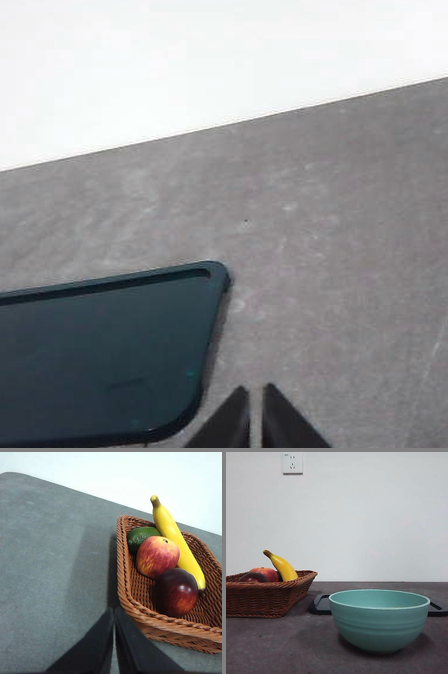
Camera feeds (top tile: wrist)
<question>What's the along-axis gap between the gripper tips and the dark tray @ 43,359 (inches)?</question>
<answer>8.3 inches</answer>
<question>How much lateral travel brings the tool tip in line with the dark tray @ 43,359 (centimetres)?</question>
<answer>14.2 centimetres to the left</answer>
